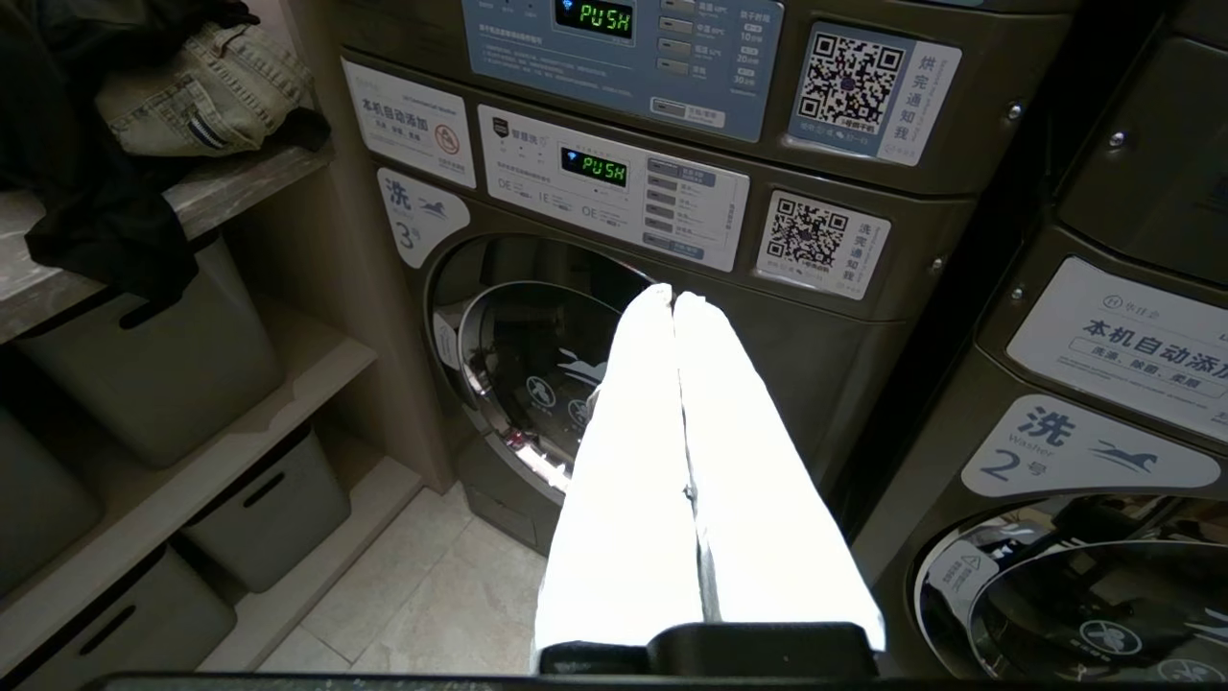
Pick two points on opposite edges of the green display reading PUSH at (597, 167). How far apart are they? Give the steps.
Actual size ≈ 6.9 cm
Endpoints: (561, 157), (626, 176)
Apparent size = √((626 - 561)² + (176 - 157)²) = 68 px
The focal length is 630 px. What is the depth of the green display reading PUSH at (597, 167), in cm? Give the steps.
Depth = focal length · actual size / apparent size = 630 · 6.9 / 68 = 63.9 cm
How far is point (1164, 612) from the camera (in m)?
0.623
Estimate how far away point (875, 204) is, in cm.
50.7
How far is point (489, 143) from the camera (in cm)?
65.3
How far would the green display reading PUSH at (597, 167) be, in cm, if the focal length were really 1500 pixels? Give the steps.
Depth = focal length · actual size / apparent size = 1500 · 6.9 / 68 = 152.2 cm
